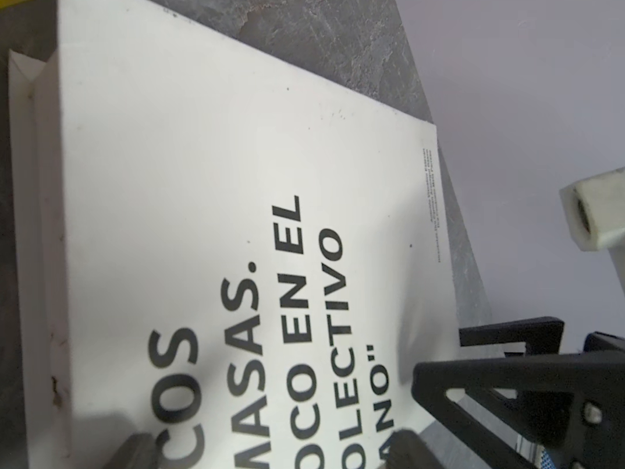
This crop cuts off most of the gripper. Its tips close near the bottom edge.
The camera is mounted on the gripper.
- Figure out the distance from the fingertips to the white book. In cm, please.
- 5.5 cm
